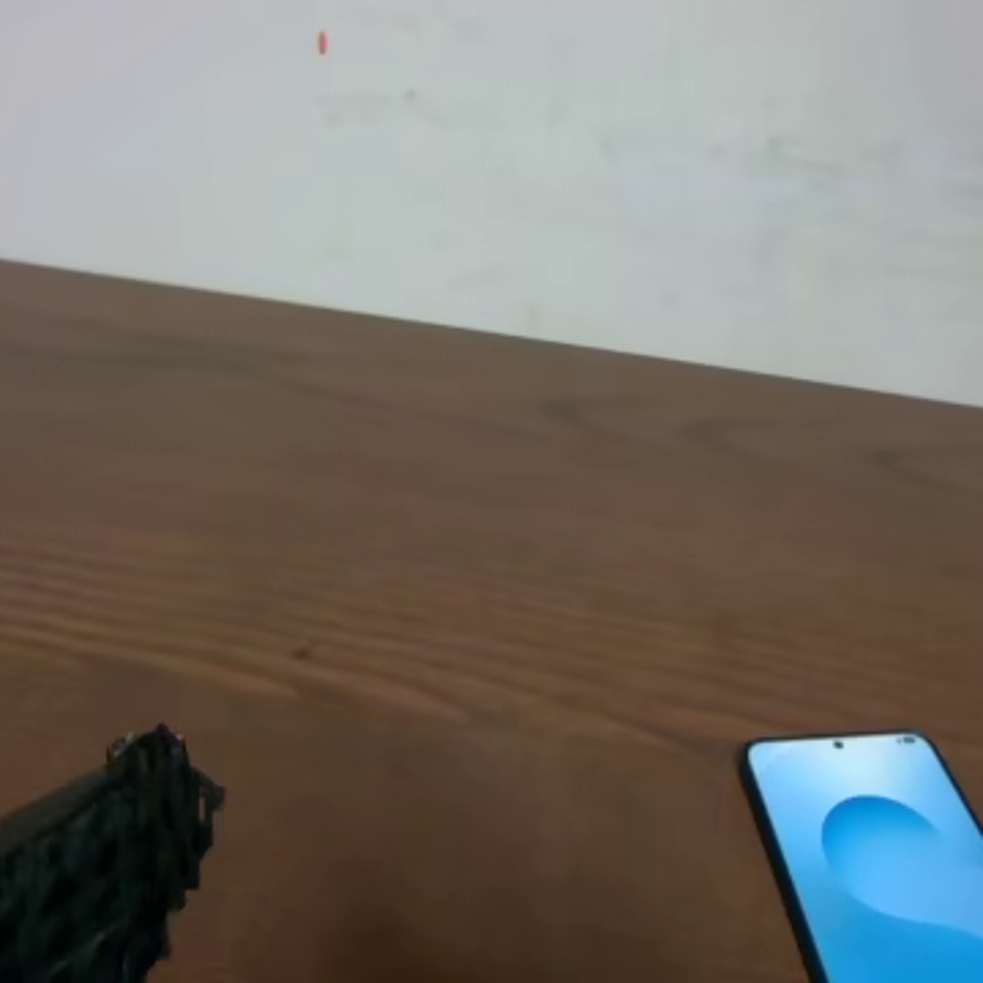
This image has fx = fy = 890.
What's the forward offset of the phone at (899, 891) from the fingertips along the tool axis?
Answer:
12.1 cm
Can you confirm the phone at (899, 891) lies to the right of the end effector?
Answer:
Yes
